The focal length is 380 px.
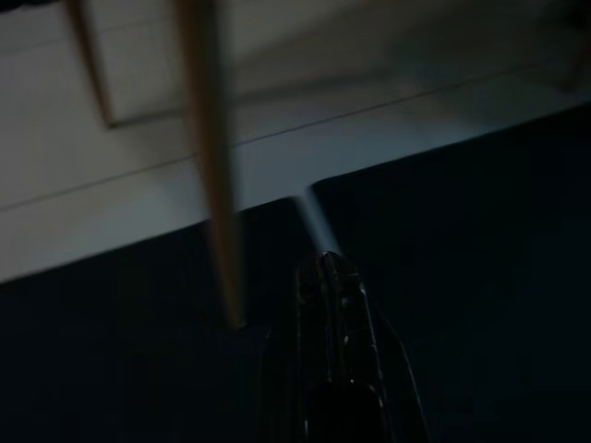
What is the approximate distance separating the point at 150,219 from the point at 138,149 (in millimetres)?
199

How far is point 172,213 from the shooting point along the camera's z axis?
33.96 inches

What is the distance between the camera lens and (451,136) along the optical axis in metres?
1.002

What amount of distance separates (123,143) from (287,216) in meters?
0.459

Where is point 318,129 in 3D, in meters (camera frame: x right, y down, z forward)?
(0.055, -0.241, 0.993)

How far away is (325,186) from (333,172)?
4.9 centimetres

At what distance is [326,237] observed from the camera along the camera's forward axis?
853 mm

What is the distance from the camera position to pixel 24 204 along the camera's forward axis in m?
0.863

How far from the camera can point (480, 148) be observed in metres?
0.988

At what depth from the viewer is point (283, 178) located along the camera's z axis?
3.014ft

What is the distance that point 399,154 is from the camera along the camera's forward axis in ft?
3.172

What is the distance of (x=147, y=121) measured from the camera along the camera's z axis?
97.2cm

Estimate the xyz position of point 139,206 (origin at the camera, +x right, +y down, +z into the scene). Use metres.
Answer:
(-0.365, -0.034, 0.870)

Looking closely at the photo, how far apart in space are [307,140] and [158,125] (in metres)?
0.386

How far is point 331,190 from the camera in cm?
90.9

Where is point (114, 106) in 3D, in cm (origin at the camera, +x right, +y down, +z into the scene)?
(-48.2, -30.3, 98.9)
